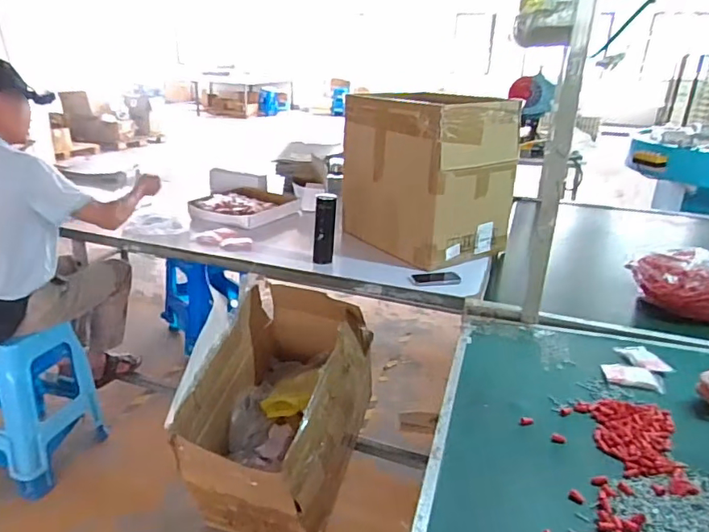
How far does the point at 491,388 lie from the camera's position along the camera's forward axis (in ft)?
3.732

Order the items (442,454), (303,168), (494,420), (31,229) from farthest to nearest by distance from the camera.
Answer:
(303,168), (31,229), (494,420), (442,454)

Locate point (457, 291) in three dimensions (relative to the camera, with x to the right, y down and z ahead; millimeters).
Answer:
(311, 77, 1604)

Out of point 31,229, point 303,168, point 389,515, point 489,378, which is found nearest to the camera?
point 489,378

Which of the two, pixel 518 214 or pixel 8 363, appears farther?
pixel 518 214

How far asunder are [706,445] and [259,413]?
1201 mm

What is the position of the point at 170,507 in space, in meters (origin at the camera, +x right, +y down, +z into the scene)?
(-0.611, 0.801, 1.711)

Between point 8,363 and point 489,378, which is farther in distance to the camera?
point 8,363

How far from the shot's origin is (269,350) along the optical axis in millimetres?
1873

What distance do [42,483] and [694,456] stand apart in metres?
1.821

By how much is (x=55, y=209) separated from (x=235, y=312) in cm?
62.0

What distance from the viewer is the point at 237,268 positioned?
1.789 meters

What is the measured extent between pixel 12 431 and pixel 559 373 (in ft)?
5.334

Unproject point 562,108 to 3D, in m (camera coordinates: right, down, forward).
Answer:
(0.477, -0.362, 1.226)

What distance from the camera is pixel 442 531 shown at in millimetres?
777

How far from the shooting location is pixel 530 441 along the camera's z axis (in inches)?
38.71

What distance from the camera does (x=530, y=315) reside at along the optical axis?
139.1 cm

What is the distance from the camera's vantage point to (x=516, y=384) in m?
1.155

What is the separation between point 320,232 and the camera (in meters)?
1.704

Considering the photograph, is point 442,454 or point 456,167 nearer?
point 442,454

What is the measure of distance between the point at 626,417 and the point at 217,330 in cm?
108.4

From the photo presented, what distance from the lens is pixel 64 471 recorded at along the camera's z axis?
178.8cm

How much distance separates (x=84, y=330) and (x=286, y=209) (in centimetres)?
95.7
